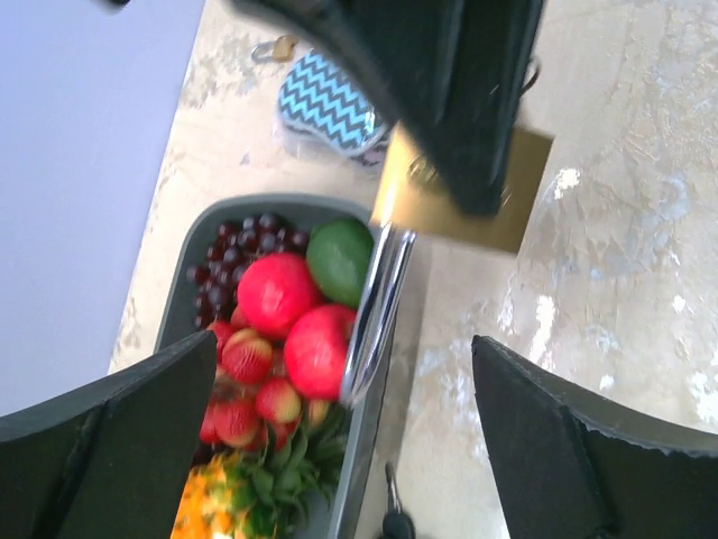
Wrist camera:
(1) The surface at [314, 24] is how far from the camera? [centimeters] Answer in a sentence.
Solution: From the viewpoint of this photo, the surface at [314, 24] is 14cm away.
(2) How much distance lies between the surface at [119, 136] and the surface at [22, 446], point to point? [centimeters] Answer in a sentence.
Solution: distance from the surface at [119, 136] to the surface at [22, 446] is roughly 63cm
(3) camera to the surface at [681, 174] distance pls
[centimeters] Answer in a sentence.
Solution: In this image, the depth of the surface at [681, 174] is roughly 30cm.
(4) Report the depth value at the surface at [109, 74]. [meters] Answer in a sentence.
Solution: Seen from the camera, the surface at [109, 74] lies at a depth of 0.57m.
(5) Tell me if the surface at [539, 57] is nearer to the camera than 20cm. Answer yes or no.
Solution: No.
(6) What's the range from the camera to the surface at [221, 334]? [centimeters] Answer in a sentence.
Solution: Along the camera's viewing axis, the surface at [221, 334] is 41cm out.
